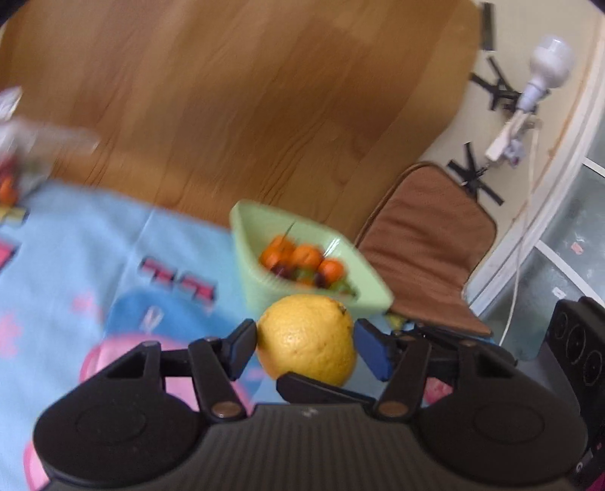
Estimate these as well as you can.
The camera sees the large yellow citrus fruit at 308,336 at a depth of 132 mm.
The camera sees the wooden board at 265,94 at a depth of 318 mm.
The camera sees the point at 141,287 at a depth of 211 mm.
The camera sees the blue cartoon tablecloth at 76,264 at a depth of 183 mm.
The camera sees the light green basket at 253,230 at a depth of 368 mm.
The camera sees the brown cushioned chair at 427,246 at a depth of 537 mm.
